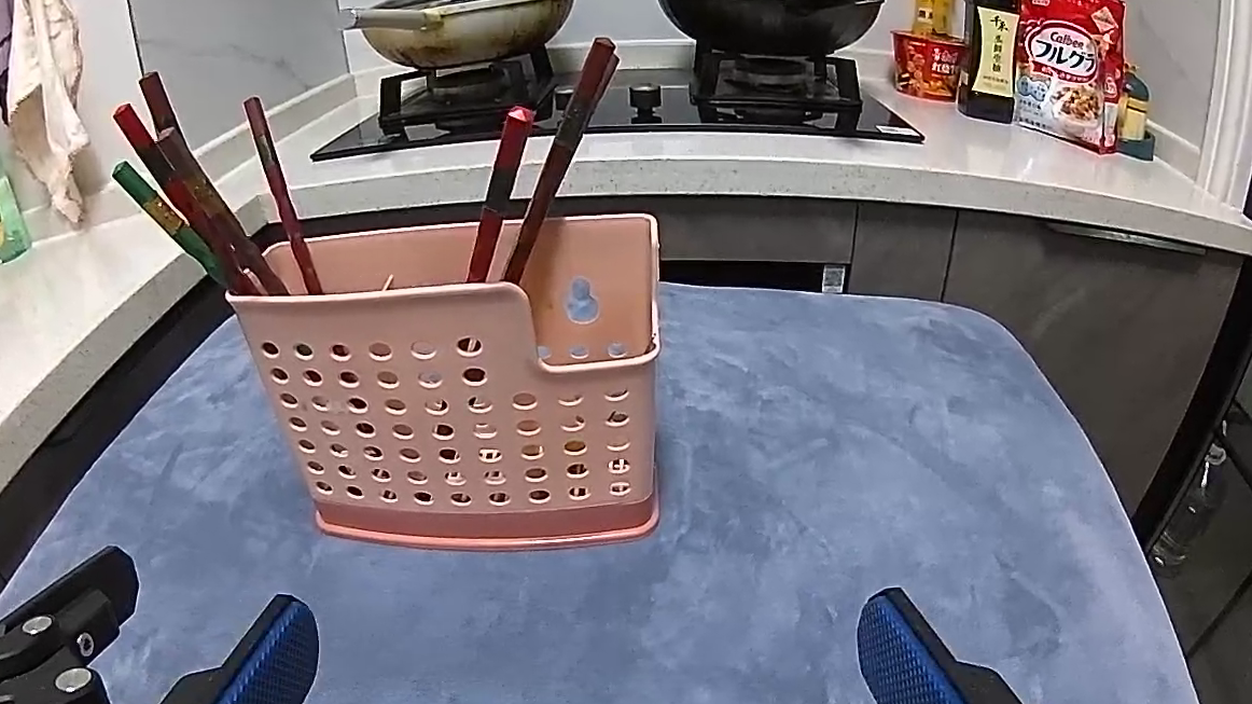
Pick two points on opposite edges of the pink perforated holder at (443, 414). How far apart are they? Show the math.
Real span: about 15.8 cm
Edges: (441, 226), (459, 548)
Span in pixels = sqrt((459 - 441)^2 + (548 - 226)^2) = 323 px
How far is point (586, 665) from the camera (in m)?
0.274
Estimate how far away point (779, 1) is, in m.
0.655
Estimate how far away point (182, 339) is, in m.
0.580
